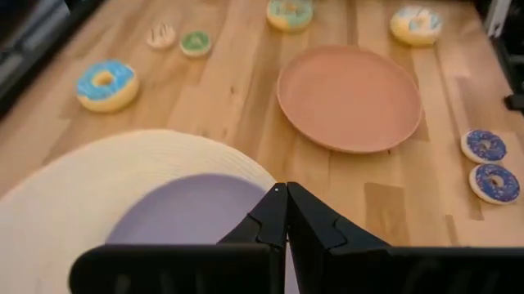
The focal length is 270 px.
| forward distance from the fingertips along the gripper's pointing direction to the blue-iced donut at 483,145 (centimeters) | 21.8 |
| forward distance from the fingertips along the gripper's pointing direction to the large blue donut at 97,93 (centimeters) | 25.6 |
| the large blue donut at 97,93 horizontal side vs hand | left |
| the blue-iced donut at 483,145 horizontal side vs hand | right |
